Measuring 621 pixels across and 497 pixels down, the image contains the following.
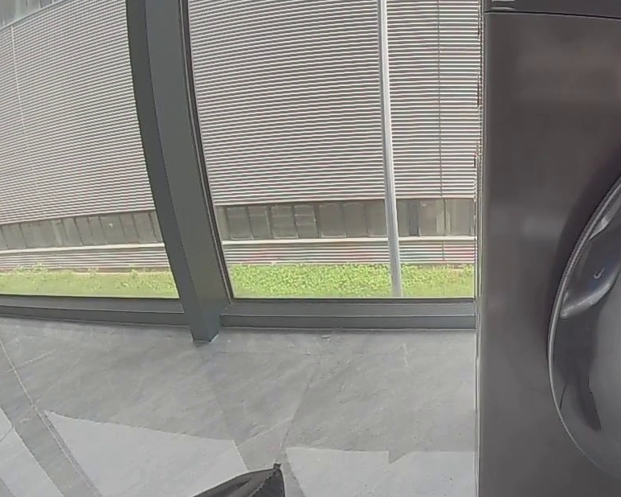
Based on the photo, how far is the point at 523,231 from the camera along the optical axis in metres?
0.30

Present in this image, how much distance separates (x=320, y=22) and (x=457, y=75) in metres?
0.37

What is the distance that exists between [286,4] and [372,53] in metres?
0.26

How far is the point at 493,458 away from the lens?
403 mm

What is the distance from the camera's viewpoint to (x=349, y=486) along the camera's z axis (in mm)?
722

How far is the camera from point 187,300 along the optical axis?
1279mm

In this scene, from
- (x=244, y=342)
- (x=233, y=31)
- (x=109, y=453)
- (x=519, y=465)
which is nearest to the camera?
(x=519, y=465)

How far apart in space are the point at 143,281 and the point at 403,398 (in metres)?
1.01

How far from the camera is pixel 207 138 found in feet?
4.08

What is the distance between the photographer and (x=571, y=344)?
29.0cm

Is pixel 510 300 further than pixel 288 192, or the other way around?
pixel 288 192

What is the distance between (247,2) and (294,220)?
609 millimetres

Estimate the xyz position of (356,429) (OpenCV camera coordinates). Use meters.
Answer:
(0.080, 0.385, 0.857)

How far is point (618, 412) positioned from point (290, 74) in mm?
1058

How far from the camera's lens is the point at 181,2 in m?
1.09

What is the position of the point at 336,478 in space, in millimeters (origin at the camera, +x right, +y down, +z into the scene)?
(25, 435, 748)

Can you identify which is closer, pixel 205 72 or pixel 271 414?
pixel 271 414

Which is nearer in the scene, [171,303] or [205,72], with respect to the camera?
[205,72]

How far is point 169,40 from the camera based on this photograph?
42.78 inches

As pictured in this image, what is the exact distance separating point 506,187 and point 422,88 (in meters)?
0.79

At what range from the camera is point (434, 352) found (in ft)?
3.44

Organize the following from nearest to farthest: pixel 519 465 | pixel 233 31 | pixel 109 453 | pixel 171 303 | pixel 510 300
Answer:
pixel 510 300 → pixel 519 465 → pixel 109 453 → pixel 233 31 → pixel 171 303

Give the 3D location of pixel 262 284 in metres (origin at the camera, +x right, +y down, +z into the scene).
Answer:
(-0.155, 0.112, 1.378)
